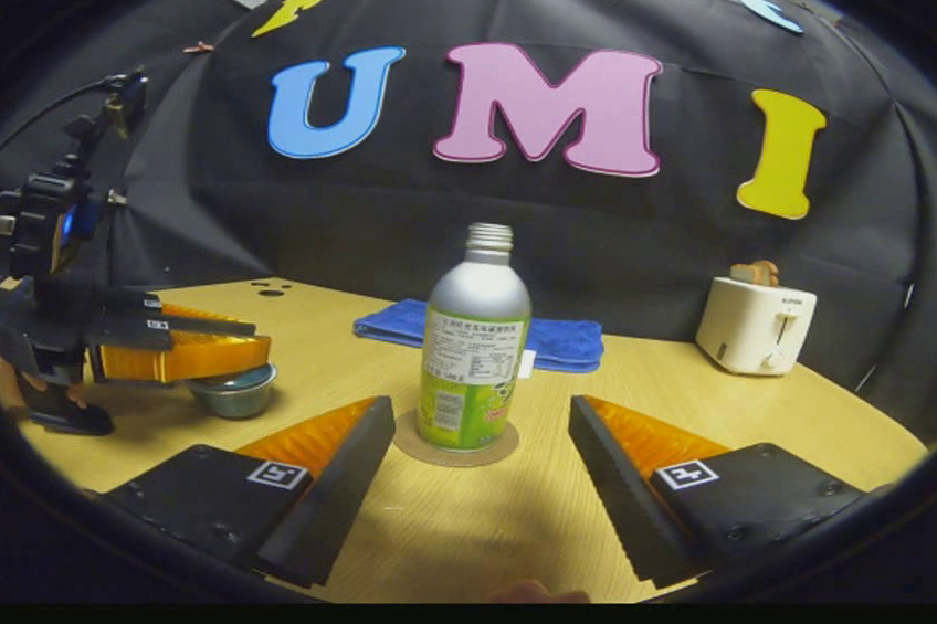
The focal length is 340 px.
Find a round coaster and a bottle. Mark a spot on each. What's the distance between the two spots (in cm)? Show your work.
Round coaster: pixel (419, 450), depth ≈ 21.1 cm
Bottle: pixel (477, 303), depth ≈ 18.5 cm
Difference in the image plane ≈ 12.8 cm
Depth difference = 21.1 − 18.5 = 2.6 cm
Total distance = √(difference in the image plane² + depth difference²) = √(12.8² + 2.6²) = 13.1 cm
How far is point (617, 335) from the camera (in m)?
0.56
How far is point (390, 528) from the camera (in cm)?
12.9
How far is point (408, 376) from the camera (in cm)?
32.8
